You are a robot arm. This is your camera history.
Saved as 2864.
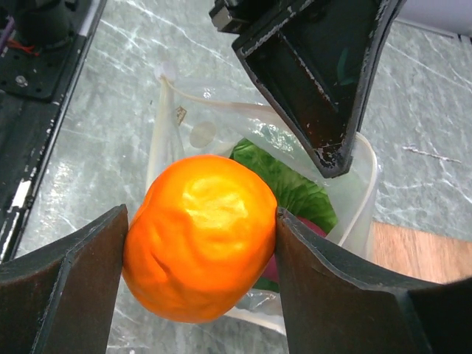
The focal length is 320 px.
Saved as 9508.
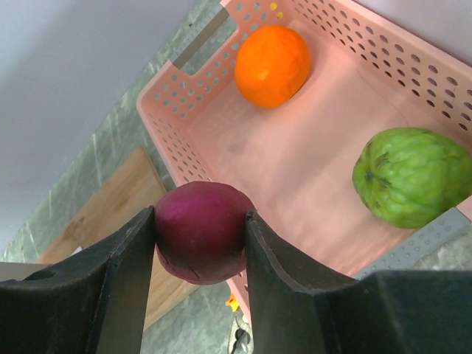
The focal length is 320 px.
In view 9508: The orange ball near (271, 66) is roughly 8.2 cm across.
